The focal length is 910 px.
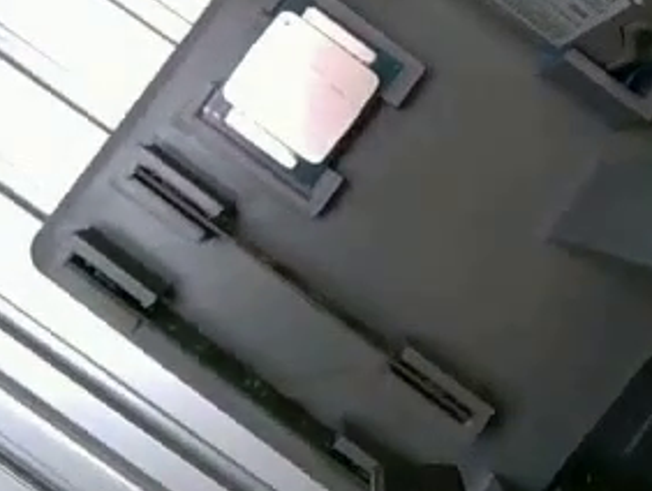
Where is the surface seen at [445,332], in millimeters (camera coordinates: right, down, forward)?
(41, 29, 319)

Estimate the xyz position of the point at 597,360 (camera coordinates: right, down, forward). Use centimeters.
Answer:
(9.4, 3.9, 31.8)

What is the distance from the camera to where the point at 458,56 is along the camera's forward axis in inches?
12.30

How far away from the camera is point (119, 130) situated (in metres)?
0.32

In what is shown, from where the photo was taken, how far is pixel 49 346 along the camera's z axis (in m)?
0.34

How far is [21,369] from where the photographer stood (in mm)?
335

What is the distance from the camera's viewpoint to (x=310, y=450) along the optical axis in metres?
0.32

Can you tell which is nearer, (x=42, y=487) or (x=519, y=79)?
(x=519, y=79)

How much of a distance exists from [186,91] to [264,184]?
0.140 ft

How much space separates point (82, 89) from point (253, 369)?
0.387 ft

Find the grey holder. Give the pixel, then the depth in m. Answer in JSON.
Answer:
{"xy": [532, 253], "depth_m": 0.316}

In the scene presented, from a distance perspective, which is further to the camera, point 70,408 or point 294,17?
point 70,408

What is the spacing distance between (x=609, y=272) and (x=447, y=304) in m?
0.06

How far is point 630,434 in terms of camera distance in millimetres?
277

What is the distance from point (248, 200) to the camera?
0.32 metres

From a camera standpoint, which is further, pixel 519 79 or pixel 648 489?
pixel 519 79

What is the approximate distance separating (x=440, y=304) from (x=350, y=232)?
0.04m

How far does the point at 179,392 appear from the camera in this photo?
0.33m
